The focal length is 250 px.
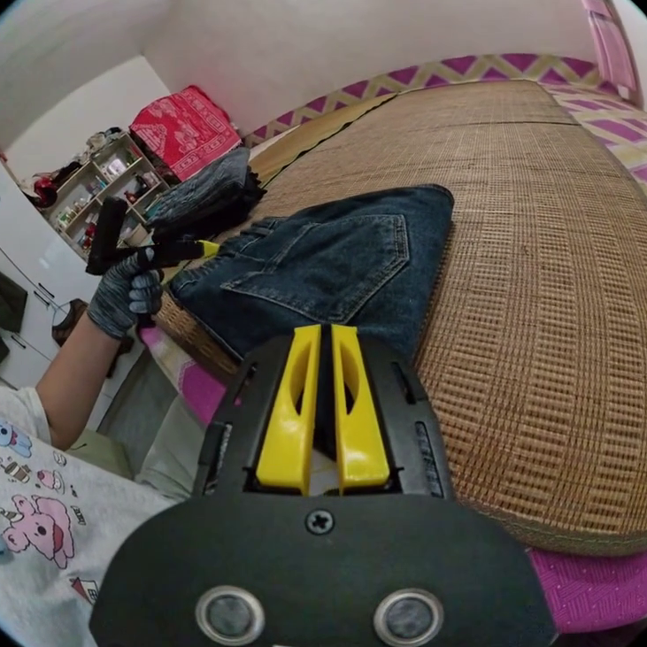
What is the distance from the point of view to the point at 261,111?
2221 millimetres

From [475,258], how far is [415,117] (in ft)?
2.973

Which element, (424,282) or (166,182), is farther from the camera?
(166,182)

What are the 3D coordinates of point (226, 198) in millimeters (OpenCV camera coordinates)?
(-284, -362, 642)

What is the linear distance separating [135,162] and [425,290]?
3666mm

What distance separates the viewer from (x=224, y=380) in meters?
0.337

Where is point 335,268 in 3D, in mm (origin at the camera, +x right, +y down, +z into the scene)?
(13, -64, 284)

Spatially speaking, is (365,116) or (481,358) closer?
(481,358)

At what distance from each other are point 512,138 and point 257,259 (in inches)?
24.51

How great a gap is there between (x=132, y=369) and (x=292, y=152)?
2.800 m

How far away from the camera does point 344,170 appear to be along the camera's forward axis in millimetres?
584

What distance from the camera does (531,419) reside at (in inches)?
5.79

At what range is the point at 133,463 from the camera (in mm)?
1637

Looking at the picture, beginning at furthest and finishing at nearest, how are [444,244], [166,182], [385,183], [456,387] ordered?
[166,182], [385,183], [444,244], [456,387]

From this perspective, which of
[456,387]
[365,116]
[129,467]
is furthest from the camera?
[129,467]

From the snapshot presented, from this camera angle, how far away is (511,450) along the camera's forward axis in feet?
0.468

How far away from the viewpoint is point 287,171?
2.730 feet

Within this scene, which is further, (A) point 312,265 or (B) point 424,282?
(A) point 312,265

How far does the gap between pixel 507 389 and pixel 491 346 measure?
0.043 metres

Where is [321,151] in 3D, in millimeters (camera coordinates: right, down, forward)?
(-10, -671, 842)

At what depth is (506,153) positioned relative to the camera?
0.337 metres

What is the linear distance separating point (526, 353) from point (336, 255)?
0.230 metres

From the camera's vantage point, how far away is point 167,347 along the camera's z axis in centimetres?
47.3
